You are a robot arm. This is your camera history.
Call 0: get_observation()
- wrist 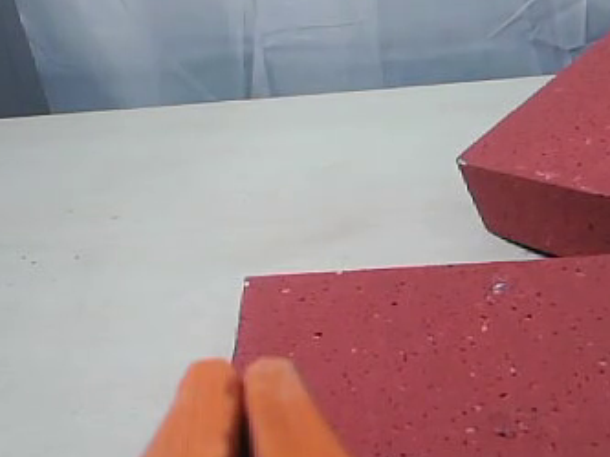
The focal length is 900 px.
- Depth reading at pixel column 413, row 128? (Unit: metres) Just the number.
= 0.635
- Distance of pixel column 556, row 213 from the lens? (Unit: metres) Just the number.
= 0.432
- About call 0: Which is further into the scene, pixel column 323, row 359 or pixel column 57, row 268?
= pixel column 57, row 268
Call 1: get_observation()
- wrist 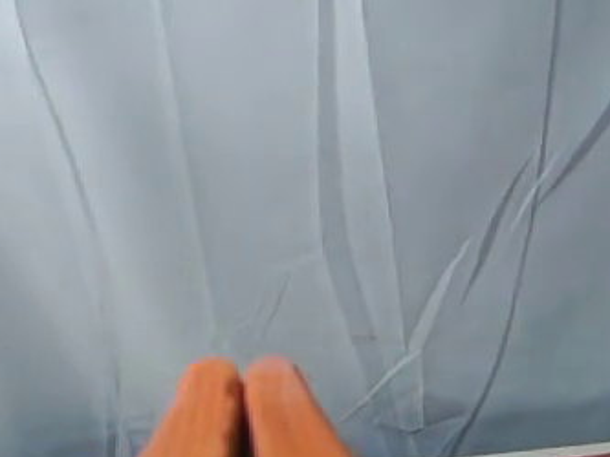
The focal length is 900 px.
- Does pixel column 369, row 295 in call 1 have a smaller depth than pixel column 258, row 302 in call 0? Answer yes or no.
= no
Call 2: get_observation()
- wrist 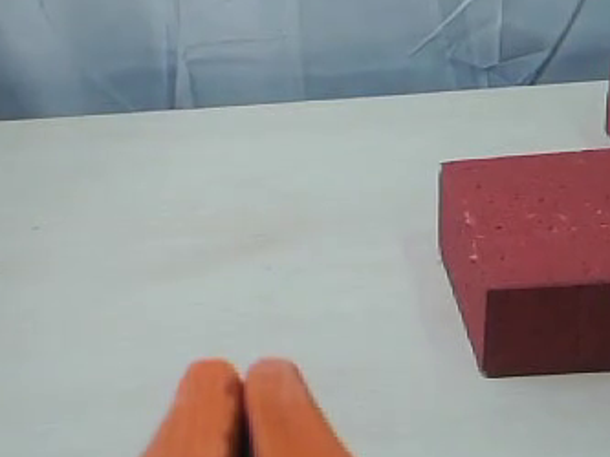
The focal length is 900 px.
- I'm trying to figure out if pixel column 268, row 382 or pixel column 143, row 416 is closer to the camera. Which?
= pixel column 268, row 382
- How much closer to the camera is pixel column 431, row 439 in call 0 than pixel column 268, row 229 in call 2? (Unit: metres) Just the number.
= 0.227
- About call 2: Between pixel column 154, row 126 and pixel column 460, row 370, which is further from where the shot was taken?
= pixel column 154, row 126
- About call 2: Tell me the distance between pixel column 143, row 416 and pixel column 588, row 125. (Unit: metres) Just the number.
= 0.384
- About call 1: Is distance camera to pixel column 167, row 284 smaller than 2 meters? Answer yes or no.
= yes
